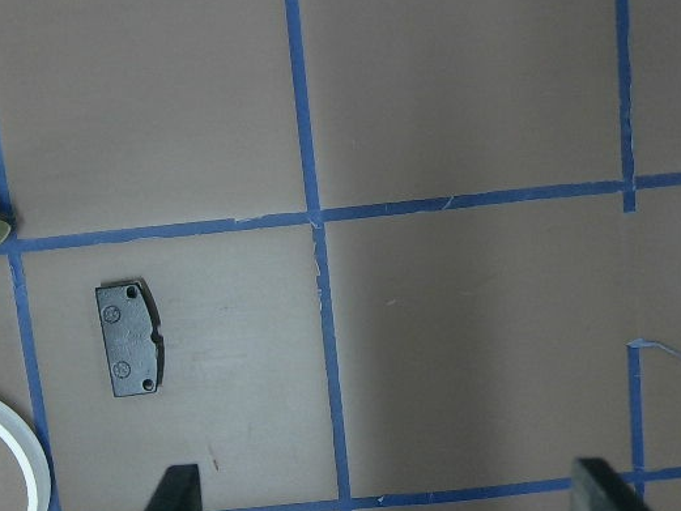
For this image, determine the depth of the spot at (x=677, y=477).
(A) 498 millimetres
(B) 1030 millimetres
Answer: A
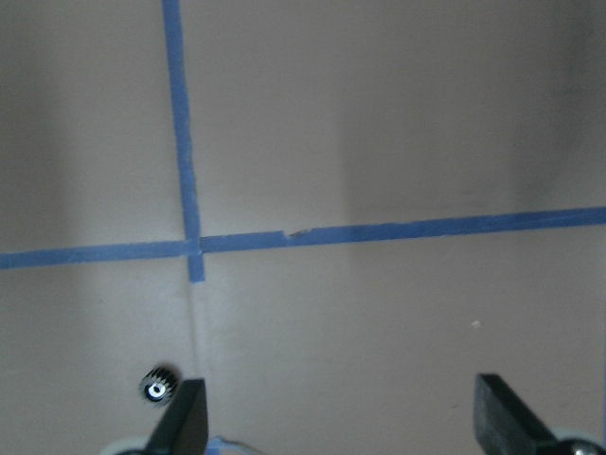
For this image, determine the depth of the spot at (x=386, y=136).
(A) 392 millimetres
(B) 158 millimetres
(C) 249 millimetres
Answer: C
